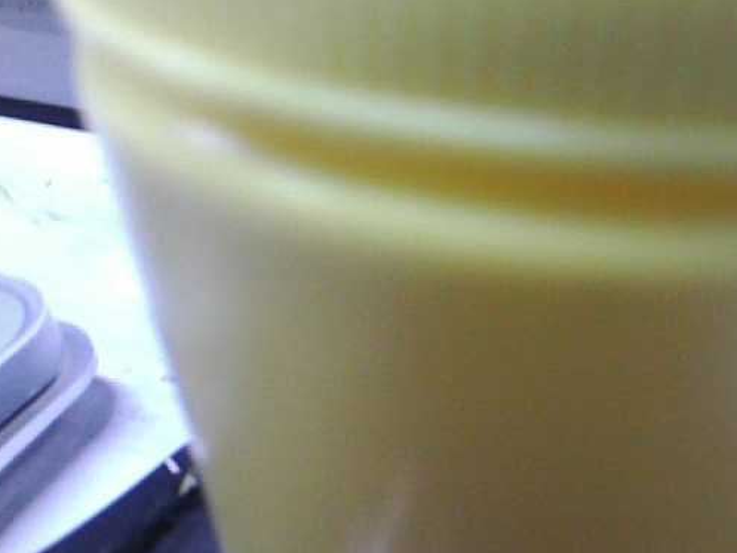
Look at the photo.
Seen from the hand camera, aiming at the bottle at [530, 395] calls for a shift up.
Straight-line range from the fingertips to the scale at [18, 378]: 4.8 inches.
